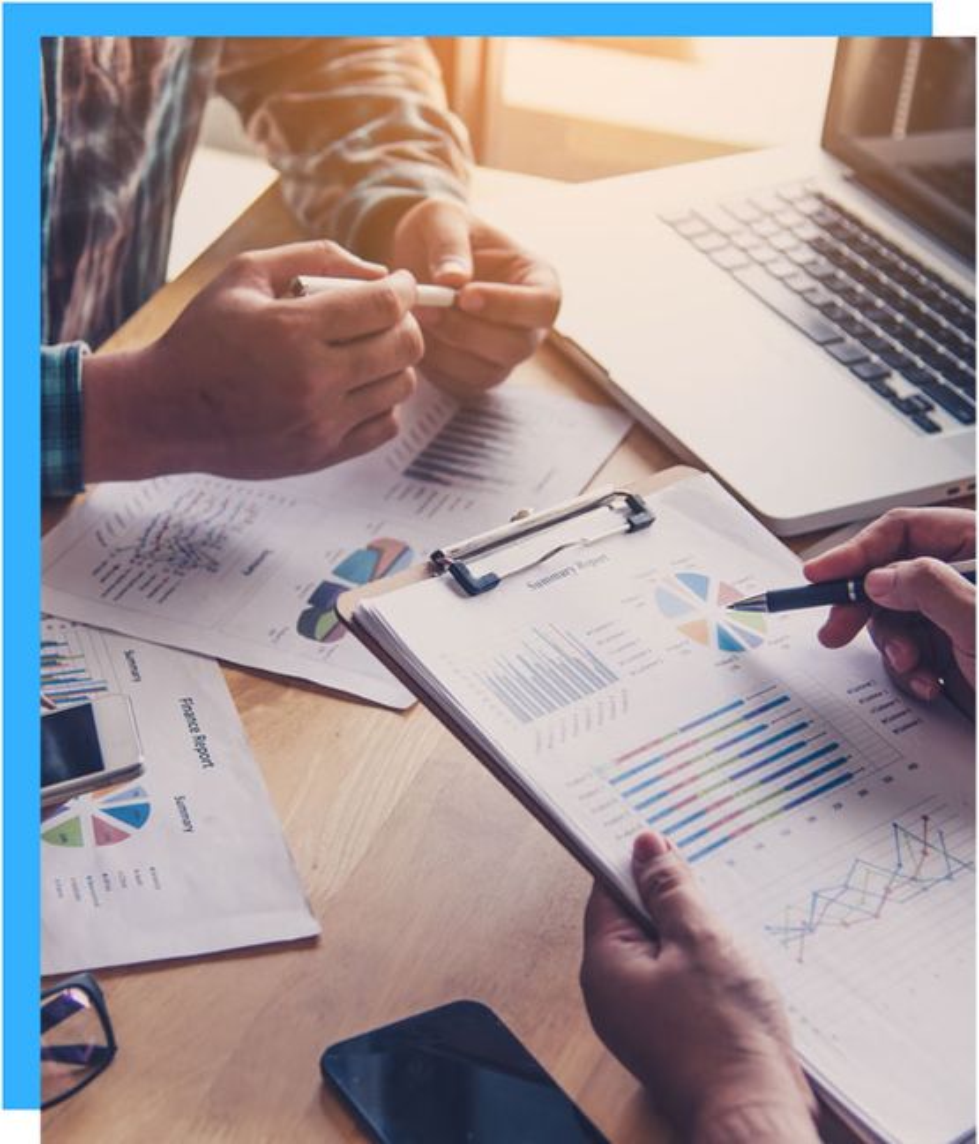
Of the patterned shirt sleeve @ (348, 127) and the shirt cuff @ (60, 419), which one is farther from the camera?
the patterned shirt sleeve
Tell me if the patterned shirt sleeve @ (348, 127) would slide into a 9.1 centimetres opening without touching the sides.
nope
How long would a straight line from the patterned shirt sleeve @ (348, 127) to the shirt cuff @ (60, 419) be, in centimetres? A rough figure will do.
44 centimetres
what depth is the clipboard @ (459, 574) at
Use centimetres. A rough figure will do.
107 centimetres
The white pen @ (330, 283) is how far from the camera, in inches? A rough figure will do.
49 inches
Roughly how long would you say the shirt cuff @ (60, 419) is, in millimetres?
88 millimetres
